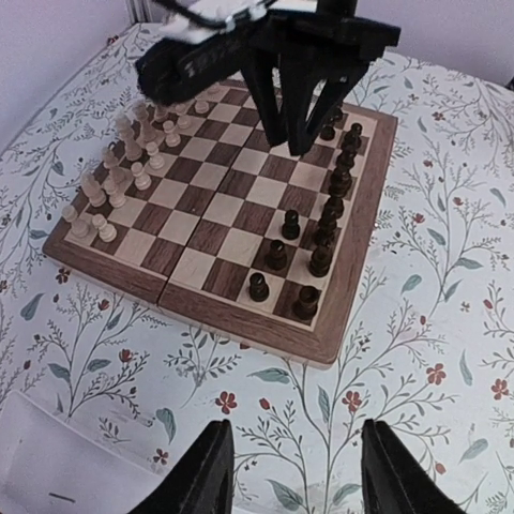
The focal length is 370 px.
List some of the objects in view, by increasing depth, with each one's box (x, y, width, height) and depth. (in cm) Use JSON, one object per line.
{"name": "black chess piece", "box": [292, 286, 28, 34], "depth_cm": 24.7}
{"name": "black chess piece", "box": [250, 272, 20, 30], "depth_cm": 26.6}
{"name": "black chess piece", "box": [308, 245, 25, 32], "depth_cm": 27.7}
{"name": "black chess piece", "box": [264, 240, 24, 31], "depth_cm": 27.9}
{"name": "white chess piece", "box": [92, 214, 25, 28], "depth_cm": 28.9}
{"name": "black chess piece", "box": [314, 206, 23, 39], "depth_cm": 29.0}
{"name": "white chess piece", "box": [62, 205, 28, 34], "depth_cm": 29.0}
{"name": "white chess piece", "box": [80, 172, 26, 36], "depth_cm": 29.1}
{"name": "black chess piece", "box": [282, 210, 19, 30], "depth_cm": 29.8}
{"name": "wooden chessboard", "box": [43, 80, 354, 286], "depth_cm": 29.8}
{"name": "black chess piece", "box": [324, 196, 21, 24], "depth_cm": 30.2}
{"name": "white chess piece", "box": [103, 177, 23, 32], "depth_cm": 30.7}
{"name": "white chess piece", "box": [131, 163, 20, 28], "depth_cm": 31.9}
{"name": "black chess piece", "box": [329, 166, 23, 32], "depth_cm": 32.2}
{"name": "white chess piece", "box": [146, 142, 20, 29], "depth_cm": 33.1}
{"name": "white chess piece", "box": [119, 126, 23, 36], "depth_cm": 33.6}
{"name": "white chess piece", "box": [163, 121, 18, 27], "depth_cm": 34.8}

